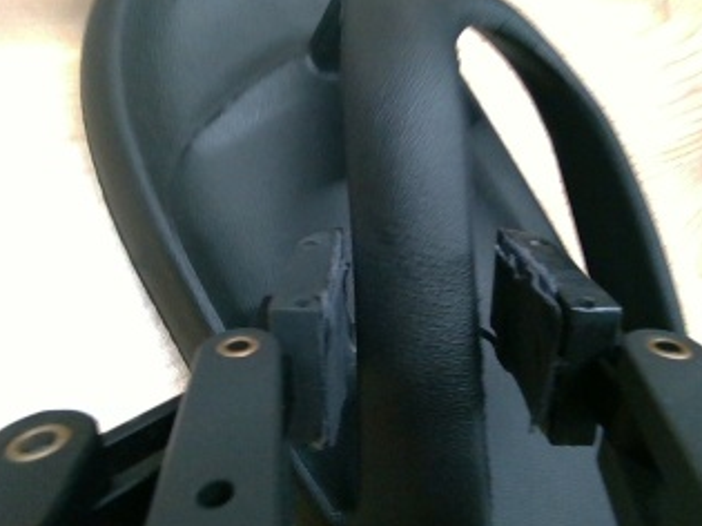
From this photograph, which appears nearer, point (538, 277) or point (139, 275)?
point (538, 277)

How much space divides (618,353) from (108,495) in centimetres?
7.2

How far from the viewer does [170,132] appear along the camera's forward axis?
4.76 inches

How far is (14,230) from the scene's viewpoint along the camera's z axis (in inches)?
4.62

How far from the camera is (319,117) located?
143 mm

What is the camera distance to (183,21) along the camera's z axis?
128 millimetres

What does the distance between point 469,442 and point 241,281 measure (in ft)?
0.19

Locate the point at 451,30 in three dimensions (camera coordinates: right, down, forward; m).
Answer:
(0.020, -0.046, 0.093)

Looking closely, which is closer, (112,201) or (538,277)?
(538,277)

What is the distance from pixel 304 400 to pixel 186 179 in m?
0.07

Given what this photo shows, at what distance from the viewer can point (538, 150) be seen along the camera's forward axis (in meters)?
0.19

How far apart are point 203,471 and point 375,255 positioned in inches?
1.69

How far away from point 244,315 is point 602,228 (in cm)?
9.7

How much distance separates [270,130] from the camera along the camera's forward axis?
0.14 meters

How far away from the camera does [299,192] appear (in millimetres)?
126

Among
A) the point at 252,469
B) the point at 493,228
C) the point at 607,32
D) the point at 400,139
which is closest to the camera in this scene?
the point at 252,469

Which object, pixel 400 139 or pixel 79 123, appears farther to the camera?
pixel 79 123

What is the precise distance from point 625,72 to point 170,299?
0.23 m

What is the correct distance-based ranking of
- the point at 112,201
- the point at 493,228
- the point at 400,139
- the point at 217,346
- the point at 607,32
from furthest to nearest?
the point at 607,32 > the point at 493,228 > the point at 112,201 > the point at 400,139 > the point at 217,346

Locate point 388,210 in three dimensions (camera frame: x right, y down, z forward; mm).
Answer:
(7, -10, 90)

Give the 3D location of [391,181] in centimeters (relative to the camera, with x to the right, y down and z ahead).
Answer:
(0.8, -1.6, 9.2)

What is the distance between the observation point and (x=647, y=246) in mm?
116

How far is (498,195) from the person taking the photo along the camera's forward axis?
0.17m
